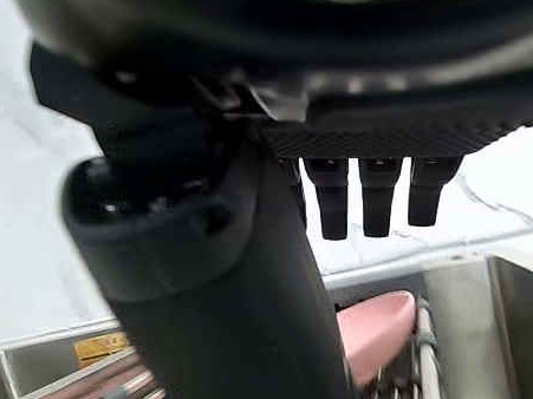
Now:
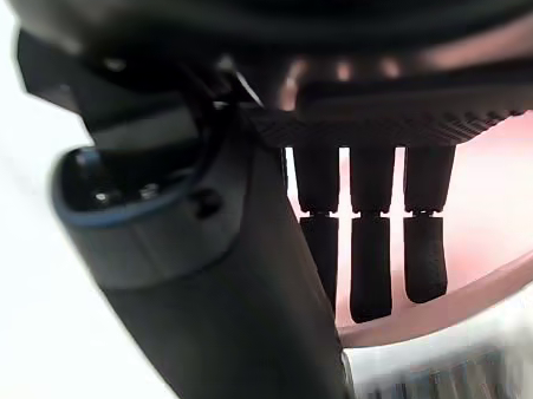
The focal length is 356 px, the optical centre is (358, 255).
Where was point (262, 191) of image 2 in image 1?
on the gripper
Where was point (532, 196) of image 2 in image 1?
hidden
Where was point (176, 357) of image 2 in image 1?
on the gripper
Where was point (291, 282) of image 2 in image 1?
on the gripper
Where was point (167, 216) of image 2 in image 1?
on the gripper
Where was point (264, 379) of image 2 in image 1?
on the gripper
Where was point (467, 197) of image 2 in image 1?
hidden
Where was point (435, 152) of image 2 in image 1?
on the gripper
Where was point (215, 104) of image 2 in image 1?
on the gripper
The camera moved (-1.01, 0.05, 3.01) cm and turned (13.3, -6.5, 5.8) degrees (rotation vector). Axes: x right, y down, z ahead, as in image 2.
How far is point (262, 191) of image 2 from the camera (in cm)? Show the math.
In image 1: it moves with the camera, so can't triangulate
Estimated depth ≈ 5.5 cm
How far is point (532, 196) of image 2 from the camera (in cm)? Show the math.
In image 1: hidden, so can't triangulate
Estimated depth ≈ 16.0 cm
